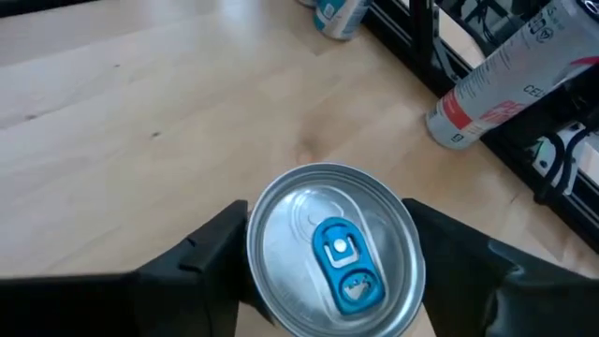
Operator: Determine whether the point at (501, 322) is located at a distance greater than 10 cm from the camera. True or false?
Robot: False
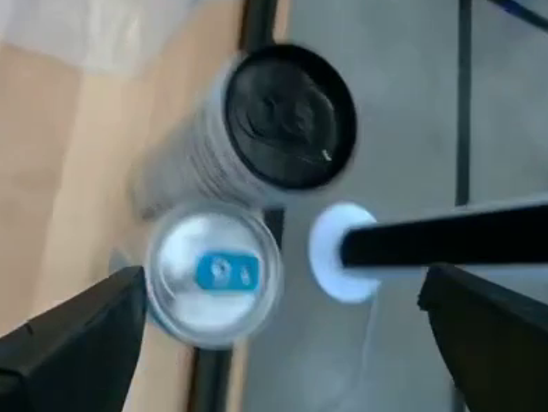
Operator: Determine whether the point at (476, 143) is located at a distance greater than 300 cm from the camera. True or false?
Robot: False
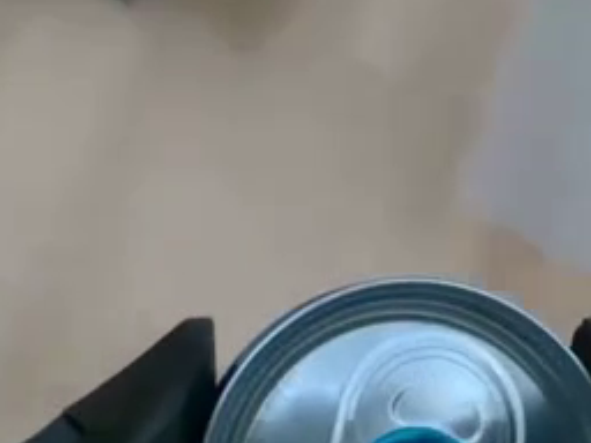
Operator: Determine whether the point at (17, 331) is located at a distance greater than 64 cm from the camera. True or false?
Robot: False
